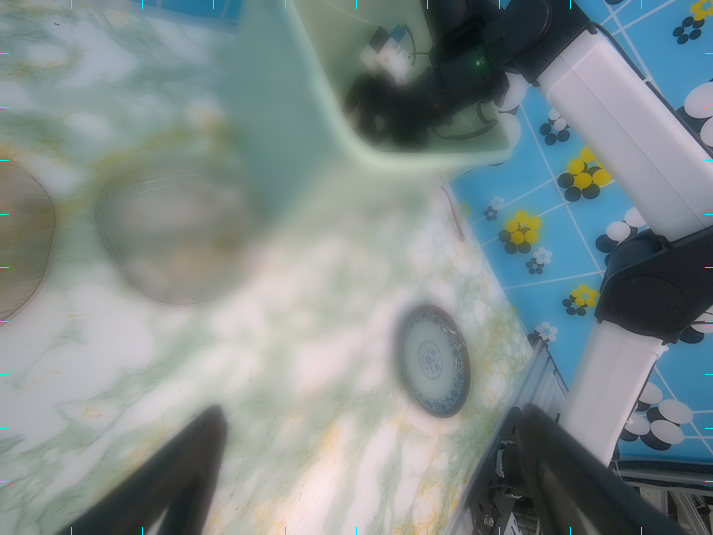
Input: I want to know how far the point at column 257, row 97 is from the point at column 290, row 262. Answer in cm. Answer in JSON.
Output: {"answer_cm": 18.0}
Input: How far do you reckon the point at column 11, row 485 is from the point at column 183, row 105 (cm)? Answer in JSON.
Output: {"answer_cm": 35.3}
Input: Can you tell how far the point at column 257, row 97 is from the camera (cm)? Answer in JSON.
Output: {"answer_cm": 31.8}
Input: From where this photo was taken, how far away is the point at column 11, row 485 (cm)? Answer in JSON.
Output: {"answer_cm": 21.2}
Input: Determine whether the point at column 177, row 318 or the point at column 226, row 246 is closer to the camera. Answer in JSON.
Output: {"answer": "point at column 177, row 318"}
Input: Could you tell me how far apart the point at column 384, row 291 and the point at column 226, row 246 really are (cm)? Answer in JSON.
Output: {"answer_cm": 23.7}
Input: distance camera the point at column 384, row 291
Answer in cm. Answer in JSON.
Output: {"answer_cm": 46.9}
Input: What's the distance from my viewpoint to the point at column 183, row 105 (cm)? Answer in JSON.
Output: {"answer_cm": 36.2}
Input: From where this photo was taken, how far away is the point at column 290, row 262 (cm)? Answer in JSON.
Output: {"answer_cm": 38.6}
